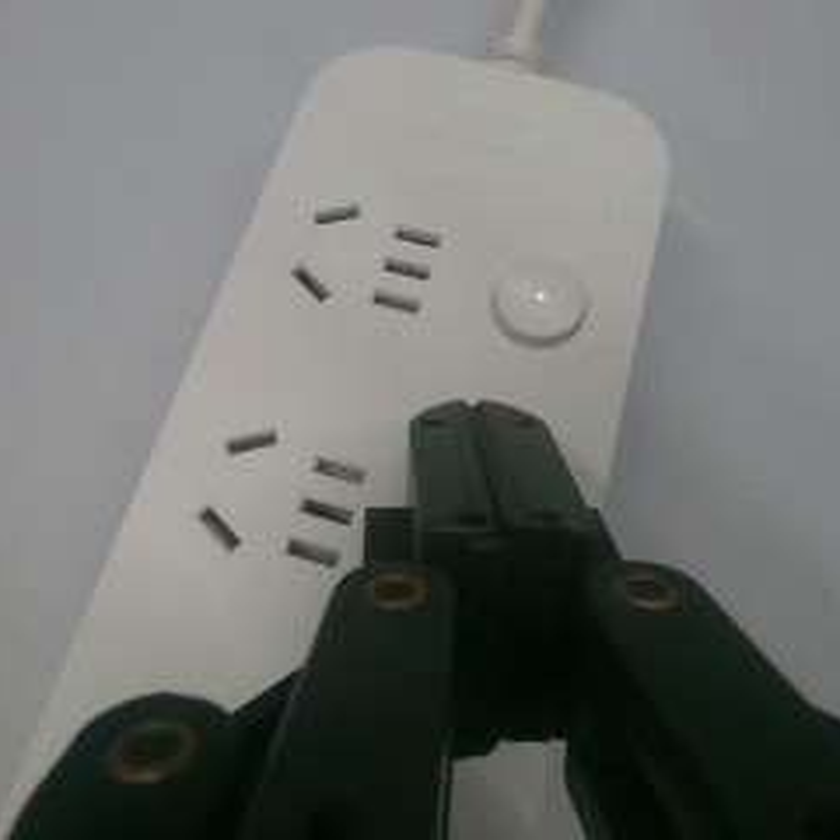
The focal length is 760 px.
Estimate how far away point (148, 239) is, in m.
0.164
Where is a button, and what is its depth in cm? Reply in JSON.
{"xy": [540, 302], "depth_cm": 12.1}
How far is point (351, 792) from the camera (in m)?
0.048
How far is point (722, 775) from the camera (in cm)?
4.9
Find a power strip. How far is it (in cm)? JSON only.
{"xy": [435, 281], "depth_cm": 12.4}
